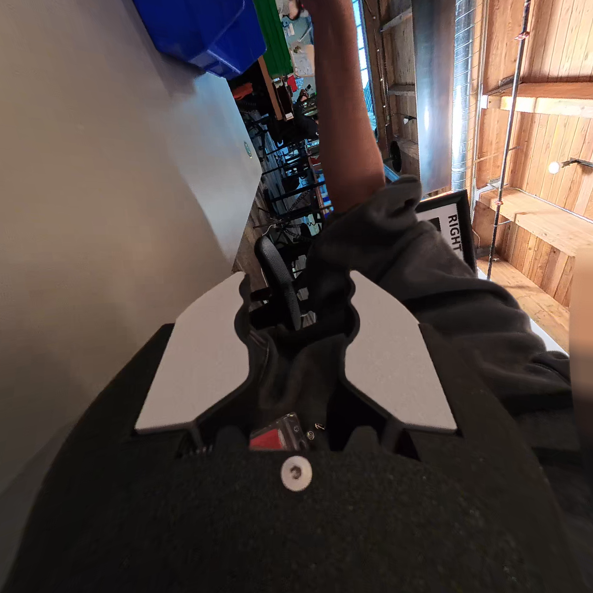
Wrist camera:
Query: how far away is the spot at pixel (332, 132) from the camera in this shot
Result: The spot at pixel (332, 132) has a depth from the camera of 30.8 centimetres.
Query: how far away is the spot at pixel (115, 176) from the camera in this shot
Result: The spot at pixel (115, 176) has a depth from the camera of 16.7 centimetres.
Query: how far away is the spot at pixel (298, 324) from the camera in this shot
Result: The spot at pixel (298, 324) has a depth from the camera of 52.5 centimetres.
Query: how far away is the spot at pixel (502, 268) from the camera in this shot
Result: The spot at pixel (502, 268) has a depth from the camera of 417.9 centimetres.
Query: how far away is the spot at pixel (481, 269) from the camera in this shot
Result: The spot at pixel (481, 269) has a depth from the camera of 419.2 centimetres.
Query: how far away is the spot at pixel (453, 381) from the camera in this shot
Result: The spot at pixel (453, 381) has a depth from the camera of 7.1 centimetres.
